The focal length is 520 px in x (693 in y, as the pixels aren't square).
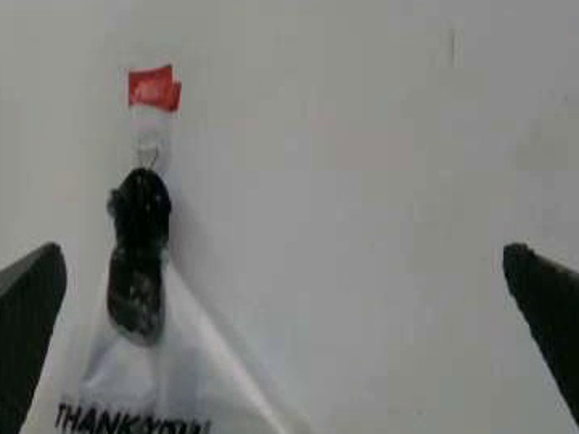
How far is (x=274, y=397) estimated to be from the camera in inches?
16.63

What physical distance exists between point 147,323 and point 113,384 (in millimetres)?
51

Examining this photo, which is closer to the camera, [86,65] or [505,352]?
[505,352]

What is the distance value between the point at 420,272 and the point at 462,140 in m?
0.077

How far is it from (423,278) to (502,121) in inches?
3.89

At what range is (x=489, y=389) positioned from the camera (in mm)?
378

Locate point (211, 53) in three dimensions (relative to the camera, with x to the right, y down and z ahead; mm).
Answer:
(-70, -109, 467)

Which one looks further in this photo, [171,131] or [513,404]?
[171,131]

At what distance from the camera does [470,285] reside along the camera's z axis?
0.386 metres

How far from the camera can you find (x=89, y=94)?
511mm

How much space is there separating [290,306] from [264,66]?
0.154 m

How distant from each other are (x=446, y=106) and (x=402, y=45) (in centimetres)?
4.9

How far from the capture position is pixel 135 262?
1.475 feet

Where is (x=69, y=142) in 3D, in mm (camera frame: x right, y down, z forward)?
(-226, -58, 516)

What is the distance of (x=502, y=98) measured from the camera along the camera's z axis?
387 millimetres

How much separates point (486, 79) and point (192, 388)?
286 millimetres

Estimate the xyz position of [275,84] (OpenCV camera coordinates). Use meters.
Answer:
(-0.013, -0.083, 0.445)

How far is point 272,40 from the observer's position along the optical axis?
44.8 cm

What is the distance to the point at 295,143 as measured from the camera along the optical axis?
436 mm

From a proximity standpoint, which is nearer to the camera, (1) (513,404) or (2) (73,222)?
(1) (513,404)

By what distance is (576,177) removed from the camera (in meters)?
0.369
